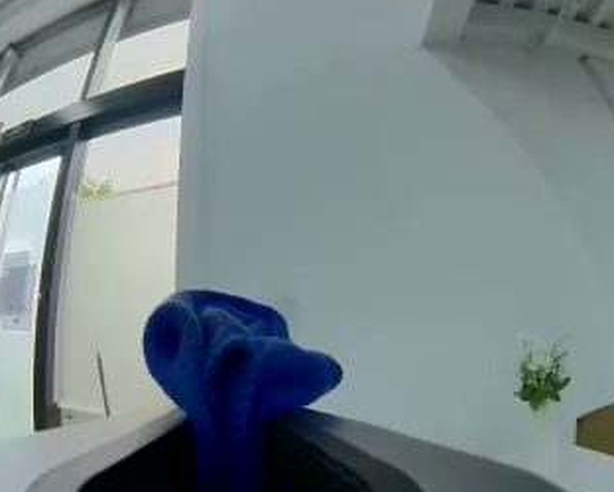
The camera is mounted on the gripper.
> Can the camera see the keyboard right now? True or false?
False.
> Find how much deeper pixel column 363, row 67 is than the bunched blue cloth @ column 227, row 455 in this image. Measure in m. Roughly is fine. Digits only.
1.1
> Could you estimate how far pixel column 455, row 32 is from the camera? Measure in m. Roughly is fine. Digits only.
1.2
> How far away from the viewer does pixel column 34, row 219 sit? Measure in m. Roughly is fine. Digits only.
1.4
